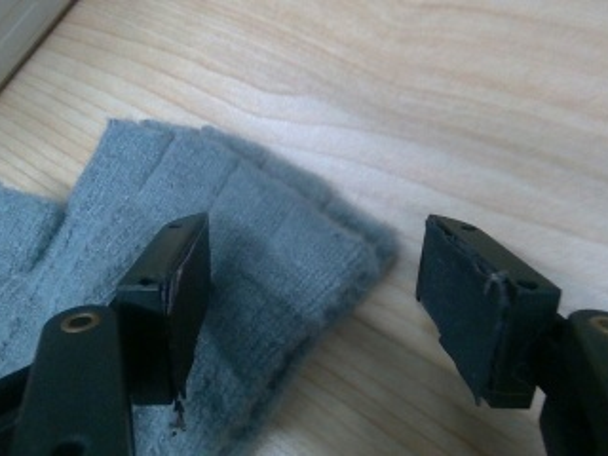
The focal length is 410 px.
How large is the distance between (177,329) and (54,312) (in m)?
0.056

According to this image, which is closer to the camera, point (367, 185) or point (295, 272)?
point (295, 272)

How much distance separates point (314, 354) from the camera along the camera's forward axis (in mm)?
111

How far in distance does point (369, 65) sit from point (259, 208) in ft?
0.233

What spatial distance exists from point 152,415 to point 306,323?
0.040m

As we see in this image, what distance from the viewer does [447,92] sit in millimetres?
131

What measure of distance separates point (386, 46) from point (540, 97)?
5.0cm

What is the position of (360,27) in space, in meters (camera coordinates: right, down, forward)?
(0.019, -0.070, 0.145)

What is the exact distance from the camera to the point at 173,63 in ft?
0.509

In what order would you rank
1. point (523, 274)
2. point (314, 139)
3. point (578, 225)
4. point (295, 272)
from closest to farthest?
point (523, 274), point (295, 272), point (578, 225), point (314, 139)

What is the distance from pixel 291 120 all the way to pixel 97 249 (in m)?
0.072

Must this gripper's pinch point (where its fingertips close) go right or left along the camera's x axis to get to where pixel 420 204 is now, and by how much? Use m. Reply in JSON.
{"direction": "right", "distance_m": 0.032}

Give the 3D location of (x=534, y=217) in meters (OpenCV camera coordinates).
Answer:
(0.061, -0.003, 0.114)

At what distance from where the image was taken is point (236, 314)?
0.301 ft

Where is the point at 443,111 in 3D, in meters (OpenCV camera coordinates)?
(0.042, -0.036, 0.129)

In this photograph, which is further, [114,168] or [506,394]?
[114,168]

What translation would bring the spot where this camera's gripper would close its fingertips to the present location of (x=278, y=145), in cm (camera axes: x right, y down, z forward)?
(-0.9, -3.3, 2.2)

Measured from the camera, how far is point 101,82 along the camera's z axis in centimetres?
15.9

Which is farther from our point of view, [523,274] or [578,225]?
[578,225]

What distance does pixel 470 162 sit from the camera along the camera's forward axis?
0.400ft

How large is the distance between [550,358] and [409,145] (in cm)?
7.5

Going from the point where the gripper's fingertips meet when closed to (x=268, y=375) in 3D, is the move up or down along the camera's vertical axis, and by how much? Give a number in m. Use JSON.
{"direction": "down", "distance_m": 0.025}

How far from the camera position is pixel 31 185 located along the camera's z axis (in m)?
0.148

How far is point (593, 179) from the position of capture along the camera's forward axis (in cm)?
11.5

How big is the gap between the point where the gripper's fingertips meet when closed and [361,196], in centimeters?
2.5

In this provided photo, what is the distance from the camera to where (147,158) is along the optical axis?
0.376 feet

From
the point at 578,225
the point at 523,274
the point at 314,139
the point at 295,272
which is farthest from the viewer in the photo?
the point at 314,139
